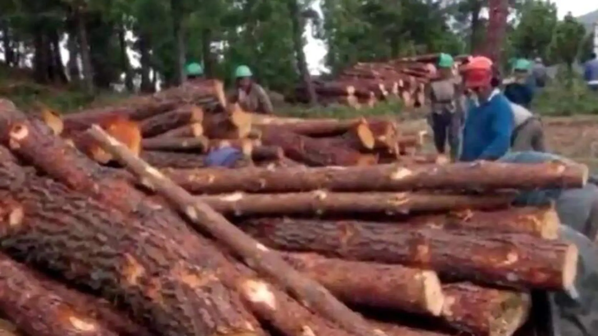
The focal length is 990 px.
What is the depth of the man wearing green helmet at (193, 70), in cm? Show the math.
Endpoints: (194, 62), (194, 80)
True span: about 22.0 cm
Span in the image = 80 - 62 = 18 px
Depth = focal length * true span / span in the image = 990 * 22.0 / 18 = 1210.0 cm
